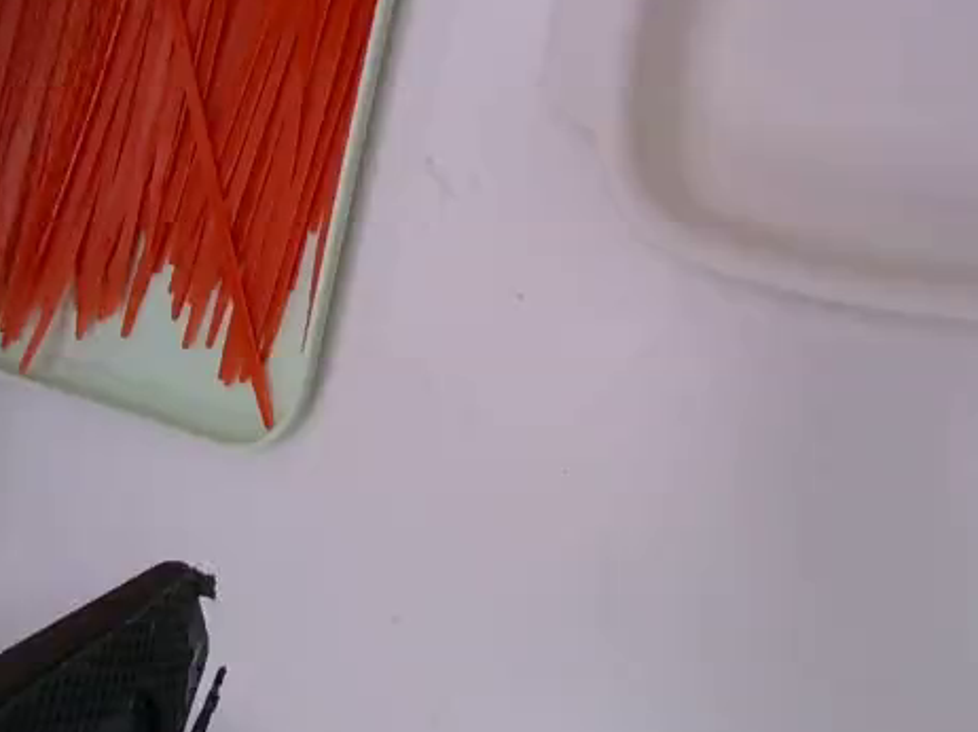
Measure the gap from the fingertips to the tray at <238, 396>.
Options: 16 cm | 30 cm | 56 cm | 104 cm
30 cm
